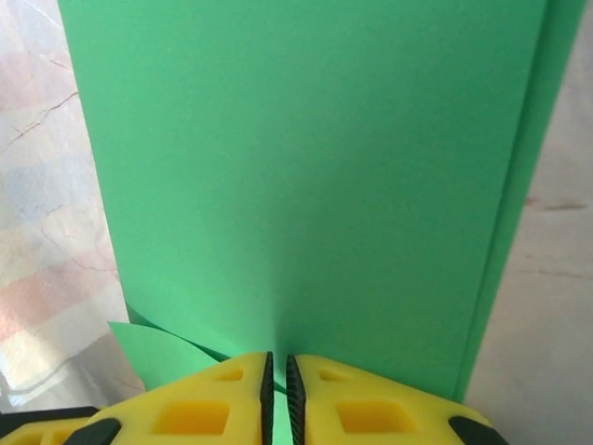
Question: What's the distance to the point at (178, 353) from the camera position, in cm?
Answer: 12.0

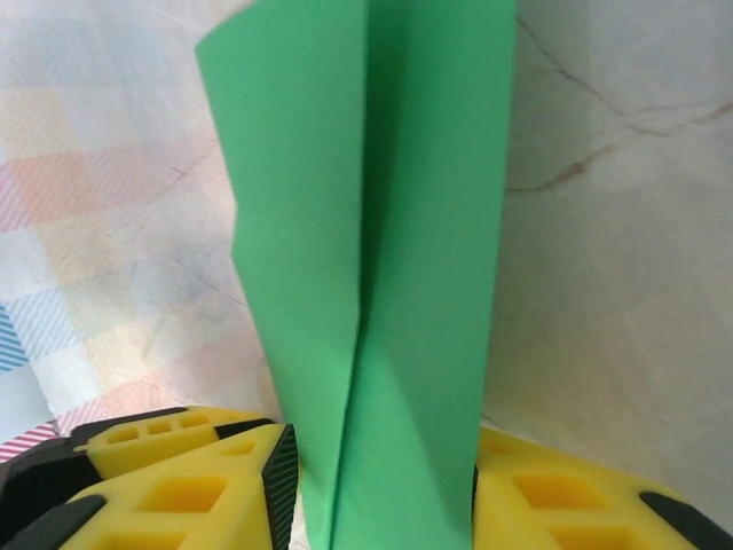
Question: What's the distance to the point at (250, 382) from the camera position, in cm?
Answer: 17.2

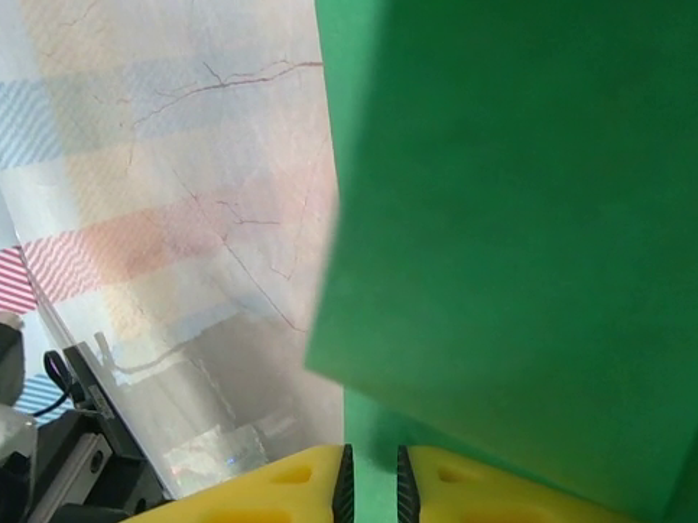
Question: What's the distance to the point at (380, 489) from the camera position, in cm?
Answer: 10.4

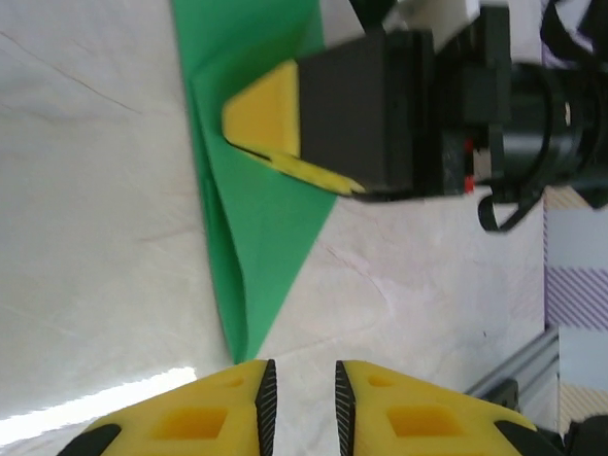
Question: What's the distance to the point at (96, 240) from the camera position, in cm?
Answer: 14.5

